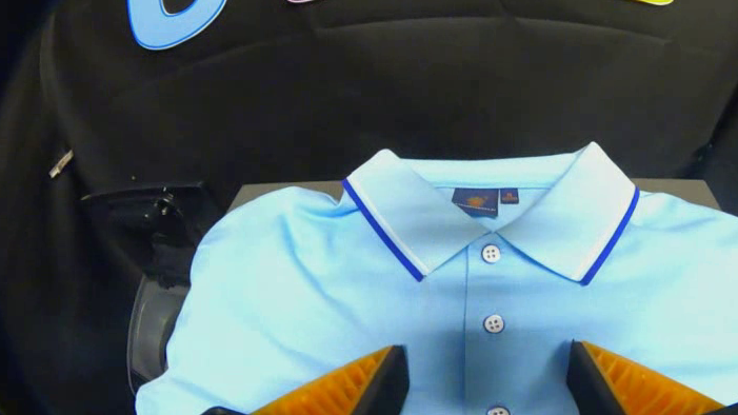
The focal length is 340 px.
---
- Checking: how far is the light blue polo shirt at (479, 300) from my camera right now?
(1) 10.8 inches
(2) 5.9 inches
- 2
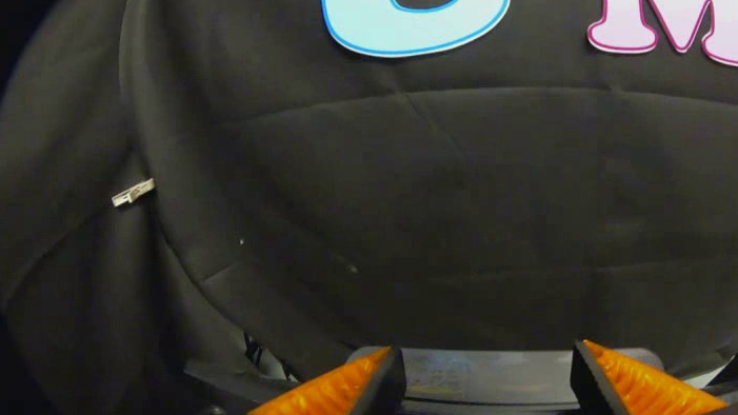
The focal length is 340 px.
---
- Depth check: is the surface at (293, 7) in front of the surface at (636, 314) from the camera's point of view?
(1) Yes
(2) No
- 1
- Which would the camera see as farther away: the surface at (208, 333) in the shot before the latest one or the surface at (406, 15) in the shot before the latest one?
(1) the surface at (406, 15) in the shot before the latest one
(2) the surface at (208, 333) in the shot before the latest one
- 1
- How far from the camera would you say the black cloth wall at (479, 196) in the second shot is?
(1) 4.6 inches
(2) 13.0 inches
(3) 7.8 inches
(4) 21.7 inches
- 4
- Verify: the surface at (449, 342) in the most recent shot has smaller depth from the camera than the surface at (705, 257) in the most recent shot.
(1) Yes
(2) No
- 2
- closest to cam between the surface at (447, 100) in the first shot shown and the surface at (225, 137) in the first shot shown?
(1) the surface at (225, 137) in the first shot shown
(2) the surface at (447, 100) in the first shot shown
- 2
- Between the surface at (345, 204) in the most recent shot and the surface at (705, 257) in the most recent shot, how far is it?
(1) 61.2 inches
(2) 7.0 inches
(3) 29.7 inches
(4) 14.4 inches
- 3
